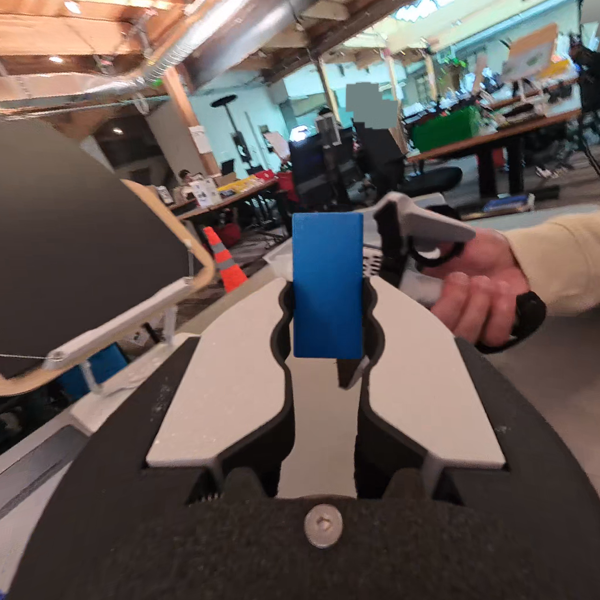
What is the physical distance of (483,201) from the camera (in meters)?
1.620

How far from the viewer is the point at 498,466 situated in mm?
57

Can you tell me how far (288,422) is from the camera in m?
0.072

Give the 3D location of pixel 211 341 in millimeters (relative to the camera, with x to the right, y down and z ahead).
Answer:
(-25, 12, 94)

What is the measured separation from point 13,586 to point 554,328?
0.410m

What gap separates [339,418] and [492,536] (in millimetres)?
294

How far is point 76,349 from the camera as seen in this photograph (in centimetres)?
42.4

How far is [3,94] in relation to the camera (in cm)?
441.8

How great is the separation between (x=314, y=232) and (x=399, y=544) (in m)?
0.108

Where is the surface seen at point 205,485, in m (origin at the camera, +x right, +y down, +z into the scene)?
(-0.018, 0.036, 0.063)

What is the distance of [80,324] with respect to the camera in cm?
44.7

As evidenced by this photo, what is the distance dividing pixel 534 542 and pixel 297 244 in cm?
11.3

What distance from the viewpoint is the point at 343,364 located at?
0.671 feet

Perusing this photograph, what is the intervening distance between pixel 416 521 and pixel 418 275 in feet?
0.714

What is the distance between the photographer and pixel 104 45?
472.6 cm

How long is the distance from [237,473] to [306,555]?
0.020 m

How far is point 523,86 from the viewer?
2.176m

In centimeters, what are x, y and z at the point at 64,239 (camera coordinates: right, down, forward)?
(-33.5, -8.6, 49.4)
